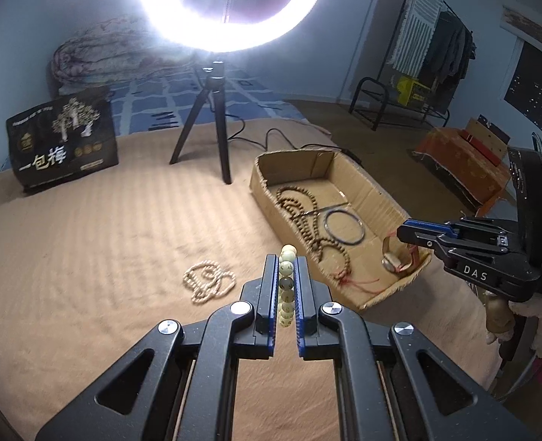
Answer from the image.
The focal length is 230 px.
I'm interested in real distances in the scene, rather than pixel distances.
The vector from pixel (x=135, y=247) to pixel (x=313, y=119) has a length of 156.0 cm.
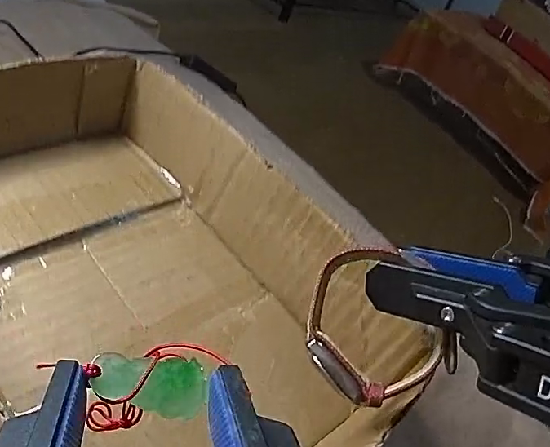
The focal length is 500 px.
The vector from pixel (x=311, y=363) to pixel (x=56, y=121) has a length of 21.0 cm.
